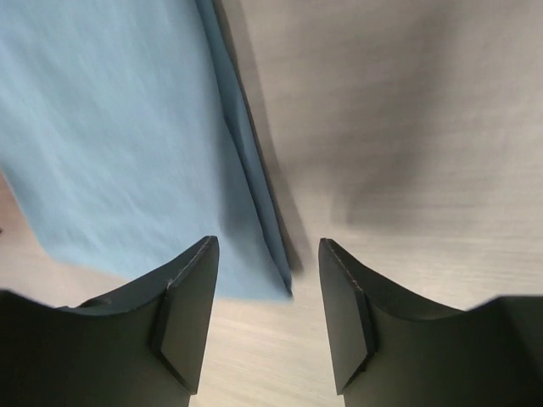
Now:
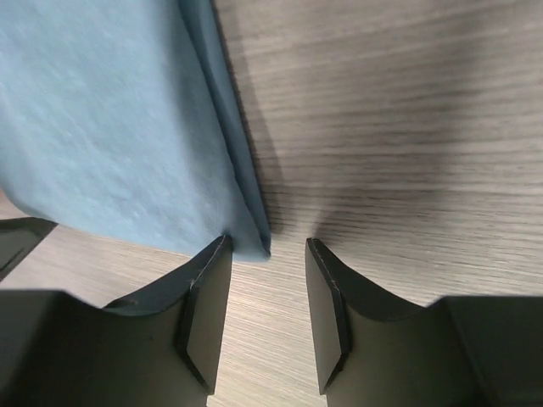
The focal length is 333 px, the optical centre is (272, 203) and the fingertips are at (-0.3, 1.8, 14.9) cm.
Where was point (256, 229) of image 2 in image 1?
[279, 274]
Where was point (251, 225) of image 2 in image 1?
[275, 271]
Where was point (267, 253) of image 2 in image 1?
[289, 293]
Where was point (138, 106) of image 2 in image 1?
[183, 178]
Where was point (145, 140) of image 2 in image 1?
[187, 205]
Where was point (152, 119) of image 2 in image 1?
[194, 188]
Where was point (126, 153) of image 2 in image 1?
[168, 213]
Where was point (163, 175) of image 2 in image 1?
[201, 231]
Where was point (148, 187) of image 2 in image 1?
[185, 241]
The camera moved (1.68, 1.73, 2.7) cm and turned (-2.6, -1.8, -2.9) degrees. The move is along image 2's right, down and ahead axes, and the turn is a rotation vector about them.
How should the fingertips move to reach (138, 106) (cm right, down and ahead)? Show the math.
Same point in image 1: (183, 178)
Lens distortion: small
Corrected for the turn = (183, 178) rotated by (2.6, 1.8, 2.9) degrees = (195, 159)
Parallax in x = 195 - 138 = 57 px
Pixels from centre = 195 - 272 = -77 px
Depth = (focal length × move right - pixels from centre × move ahead) / parallax = (333 × 1.68 - (-77) × 2.7) / 57 = (559.44 - (-207.9)) / 57 = 767.34 / 57 = 13.5 cm
Right of the camera = (x - centre x) × depth / focal length = (138 - 272) × 13.5 / 333 = -5.4 cm
Down from the camera = (y - centre y) × depth / focal length = (106 - 203) × 13.5 / 333 = -3.9 cm
From the fingertips = (right, down, depth) - fingertips = (-5.4, -3.9, 13.5) - (-0.3, 1.8, 14.9) = (-5.1, -5.7, -1.4) cm
Would closing now pinch that exact spot? no
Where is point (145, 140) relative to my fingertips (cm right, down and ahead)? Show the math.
Same point in image 1: (187, 205)
Lens distortion: small
Corrected for the turn = (187, 205) rotated by (2.6, 1.8, 2.9) degrees = (198, 186)
Parallax in x = 198 - 145 = 53 px
Pixels from centre = 198 - 272 = -74 px
Depth = (focal length × move right - pixels from centre × move ahead) / parallax = (333 × 1.68 - (-74) × 2.7) / 53 = (559.44 - (-199.8)) / 53 = 759.24 / 53 = 14.3 cm
Right of the camera = (x - centre x) × depth / focal length = (145 - 272) × 14.3 / 333 = -5.5 cm
Down from the camera = (y - centre y) × depth / focal length = (140 - 203) × 14.3 / 333 = -2.7 cm
From the fingertips = (right, down, depth) - fingertips = (-5.5, -2.7, 14.3) - (-0.3, 1.8, 14.9) = (-5.2, -4.5, -0.6) cm
Would closing now pinch that exact spot? no
